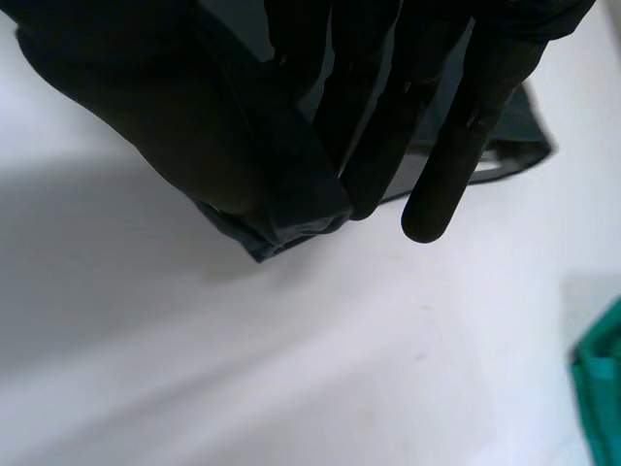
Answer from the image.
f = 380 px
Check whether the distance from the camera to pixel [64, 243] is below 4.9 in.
no
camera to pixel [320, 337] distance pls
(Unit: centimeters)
22.4 cm
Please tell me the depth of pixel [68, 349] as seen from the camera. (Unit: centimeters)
16.0 cm
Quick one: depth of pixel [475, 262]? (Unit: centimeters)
31.2 cm
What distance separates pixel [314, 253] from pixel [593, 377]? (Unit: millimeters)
280 mm
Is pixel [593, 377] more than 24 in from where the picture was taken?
no
